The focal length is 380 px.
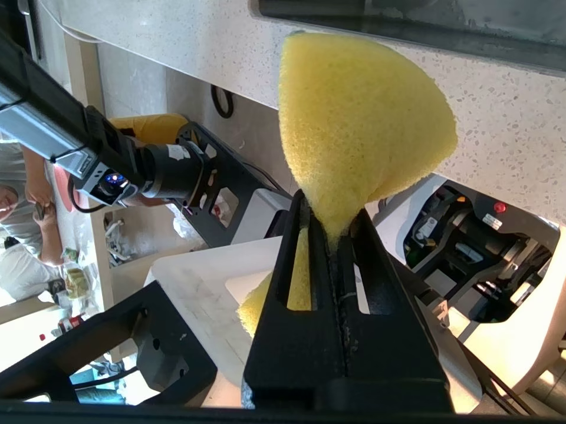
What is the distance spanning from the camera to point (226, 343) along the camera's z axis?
0.901ft

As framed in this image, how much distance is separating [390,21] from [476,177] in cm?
32.1

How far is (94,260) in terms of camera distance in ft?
4.81

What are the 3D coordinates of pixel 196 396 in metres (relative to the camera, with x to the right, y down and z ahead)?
(-0.057, 0.122, 0.250)

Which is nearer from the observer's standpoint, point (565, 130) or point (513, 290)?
point (565, 130)

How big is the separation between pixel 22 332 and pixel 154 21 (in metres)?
3.97

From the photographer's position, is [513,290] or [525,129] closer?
[525,129]

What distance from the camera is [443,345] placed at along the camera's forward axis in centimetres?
40.5

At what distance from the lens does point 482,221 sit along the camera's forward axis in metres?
0.98

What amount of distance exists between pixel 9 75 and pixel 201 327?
30.3 centimetres

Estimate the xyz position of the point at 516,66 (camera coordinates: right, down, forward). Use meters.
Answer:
(0.173, -0.107, 0.275)

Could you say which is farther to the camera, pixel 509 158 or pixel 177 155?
pixel 177 155

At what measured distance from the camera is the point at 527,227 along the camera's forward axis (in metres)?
0.87

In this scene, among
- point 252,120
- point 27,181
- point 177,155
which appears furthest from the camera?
point 252,120

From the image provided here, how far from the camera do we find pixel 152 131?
226.3 centimetres

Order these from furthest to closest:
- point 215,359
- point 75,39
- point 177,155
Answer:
1. point 75,39
2. point 177,155
3. point 215,359

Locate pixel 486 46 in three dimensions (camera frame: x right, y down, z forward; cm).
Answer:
(19.2, -15.7, 35.3)

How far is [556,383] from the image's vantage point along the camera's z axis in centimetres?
112.7

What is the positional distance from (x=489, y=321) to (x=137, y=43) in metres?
1.08

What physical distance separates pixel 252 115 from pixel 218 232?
144.6cm

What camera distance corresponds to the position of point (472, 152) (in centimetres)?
31.4

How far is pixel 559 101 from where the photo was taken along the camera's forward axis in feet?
0.85

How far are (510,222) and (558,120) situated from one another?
72.0 centimetres
